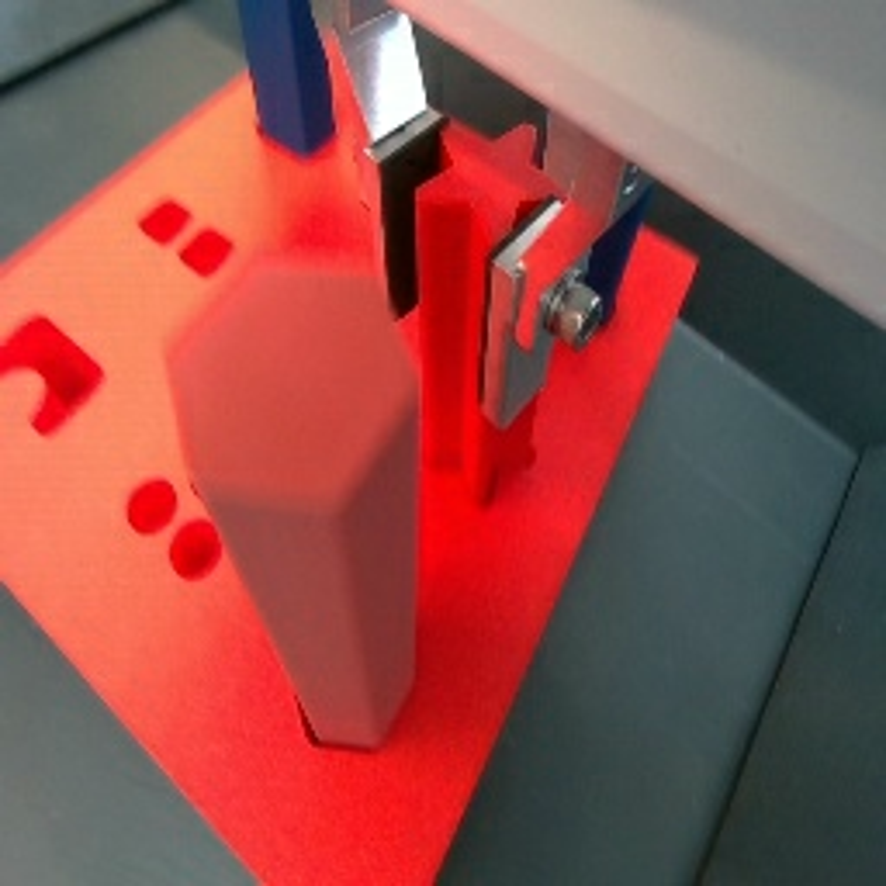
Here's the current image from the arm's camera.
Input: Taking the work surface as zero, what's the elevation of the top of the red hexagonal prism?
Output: The top of the red hexagonal prism is 15.0 cm above the work surface.
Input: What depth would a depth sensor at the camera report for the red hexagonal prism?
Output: Seen from the camera, the red hexagonal prism lies at a depth of 6.6 cm.
